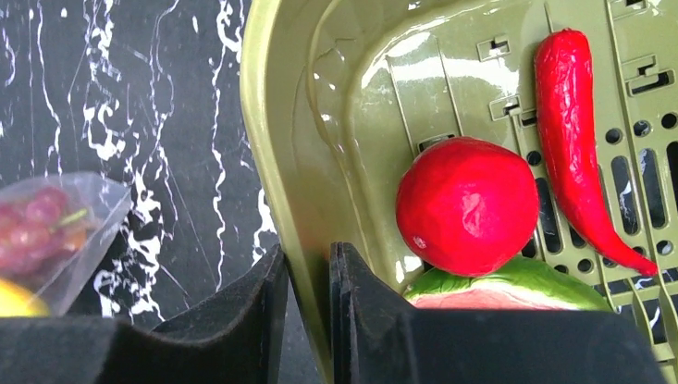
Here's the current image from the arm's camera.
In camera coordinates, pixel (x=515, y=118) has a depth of 24.1 centimeters.
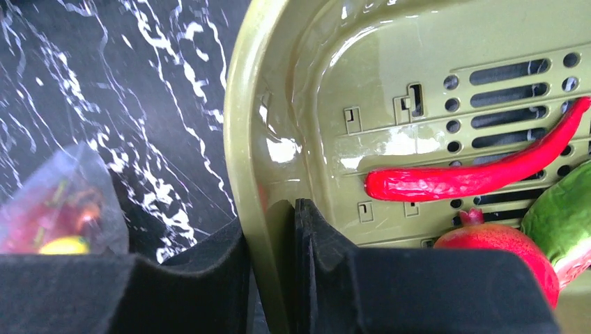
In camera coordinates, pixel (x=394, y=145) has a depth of 20.4 centimeters.
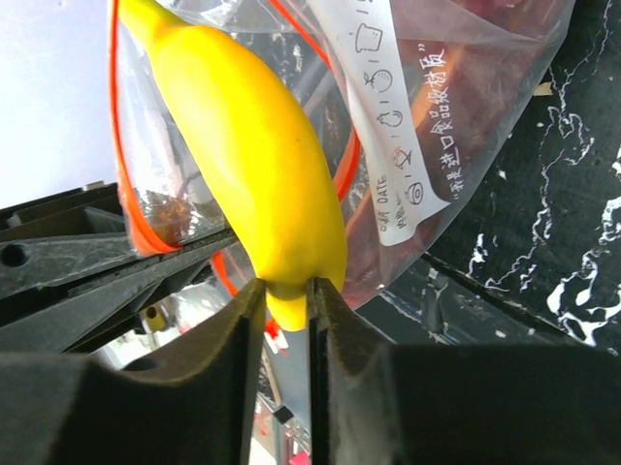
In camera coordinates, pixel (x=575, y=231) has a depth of 27.3 centimeters.
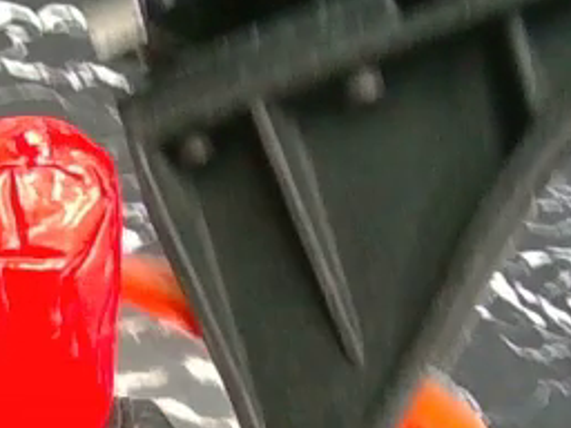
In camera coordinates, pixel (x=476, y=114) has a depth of 16.0 centimeters.
